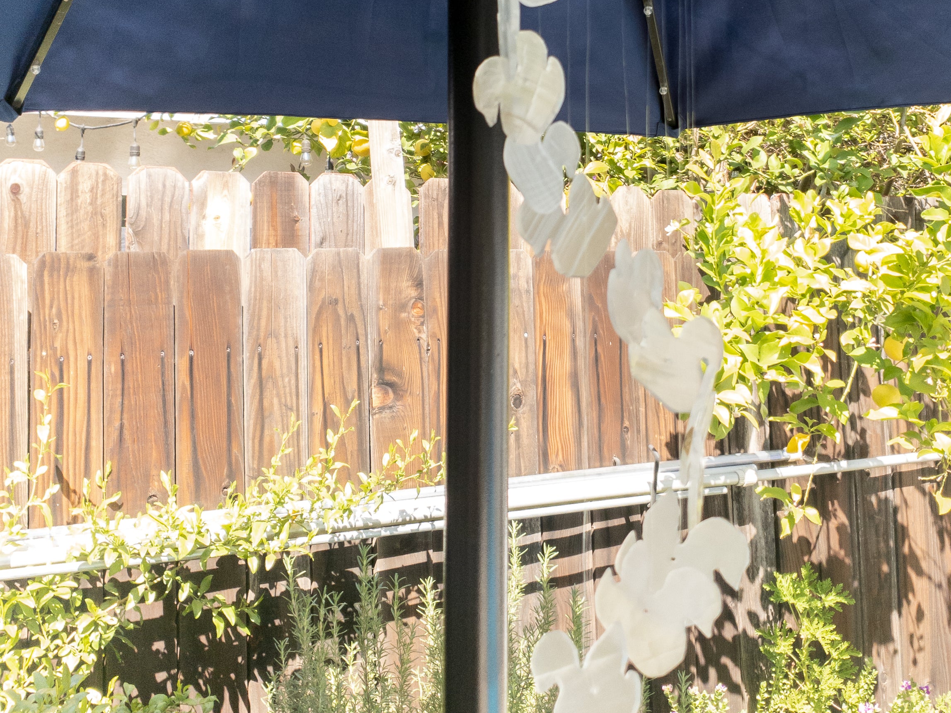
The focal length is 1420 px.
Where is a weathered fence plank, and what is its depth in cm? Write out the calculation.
Pixel: (68, 368)
Edge pixels: (64, 251), (68, 519)
Size in pixels = sqrt((68 - 64)^2 + (519 - 251)^2) = 268 px
Actual size: about 48.6 cm
Distance from the camera = focal length * actual size / size in pixels = 1420 * 48.6 / 268 = 257.5 cm
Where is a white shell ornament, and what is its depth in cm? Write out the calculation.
Pixel: (668, 584)
Edge pixels: (628, 651), (710, 519)
Size in pixels = sqrt((710 - 628)^2 + (651 - 519)^2) = 155 px
Actual size: about 10.2 cm
Distance from the camera = focal length * actual size / size in pixels = 1420 * 10.2 / 155 = 93.4 cm
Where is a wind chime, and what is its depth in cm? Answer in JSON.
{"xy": [586, 236], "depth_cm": 99.7}
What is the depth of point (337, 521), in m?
2.725
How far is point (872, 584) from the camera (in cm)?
366.2
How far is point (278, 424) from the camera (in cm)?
278.3
